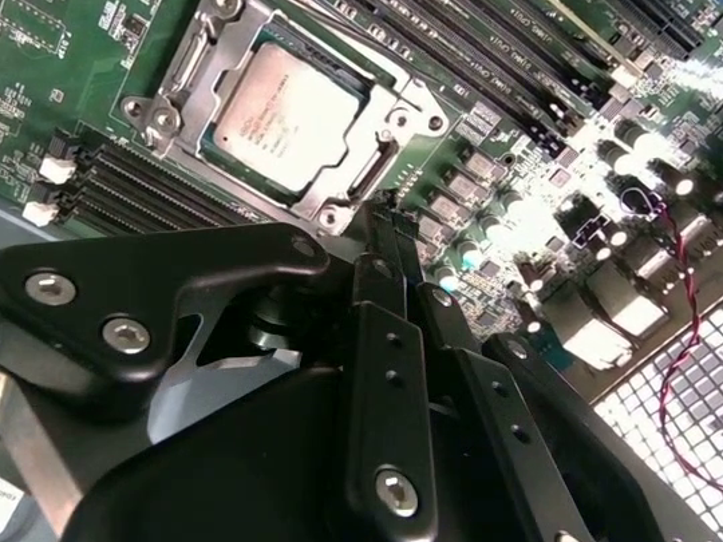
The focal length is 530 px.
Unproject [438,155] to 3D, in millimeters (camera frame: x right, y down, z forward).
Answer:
(29, -43, 200)

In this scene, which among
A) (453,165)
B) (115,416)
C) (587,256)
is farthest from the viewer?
(587,256)

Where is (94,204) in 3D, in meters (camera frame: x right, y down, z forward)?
(-0.105, -0.026, 0.203)

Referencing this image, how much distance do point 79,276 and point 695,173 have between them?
8.53 inches

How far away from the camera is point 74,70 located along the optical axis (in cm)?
18.0

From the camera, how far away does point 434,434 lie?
0.086 m

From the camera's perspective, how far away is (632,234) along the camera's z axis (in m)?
0.219

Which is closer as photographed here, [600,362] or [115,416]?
[115,416]

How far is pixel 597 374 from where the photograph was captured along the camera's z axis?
0.226 metres

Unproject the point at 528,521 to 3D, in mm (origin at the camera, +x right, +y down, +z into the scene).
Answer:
(21, 32, 67)

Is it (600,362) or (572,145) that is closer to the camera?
(572,145)

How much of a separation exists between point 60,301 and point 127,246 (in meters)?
0.018

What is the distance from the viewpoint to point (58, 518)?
2.54 inches

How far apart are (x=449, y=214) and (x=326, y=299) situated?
10.6 cm

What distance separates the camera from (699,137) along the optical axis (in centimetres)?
19.9

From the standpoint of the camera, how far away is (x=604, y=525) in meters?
0.088

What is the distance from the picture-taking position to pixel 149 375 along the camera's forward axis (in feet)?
0.224

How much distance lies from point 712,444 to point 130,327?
0.184 m

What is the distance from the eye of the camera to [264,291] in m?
0.106

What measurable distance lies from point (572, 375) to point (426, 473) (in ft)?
0.622

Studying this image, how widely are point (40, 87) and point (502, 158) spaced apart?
0.171m

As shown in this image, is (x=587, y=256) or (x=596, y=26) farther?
(x=587, y=256)

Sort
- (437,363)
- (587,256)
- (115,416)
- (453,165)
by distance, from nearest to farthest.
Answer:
1. (115,416)
2. (437,363)
3. (453,165)
4. (587,256)
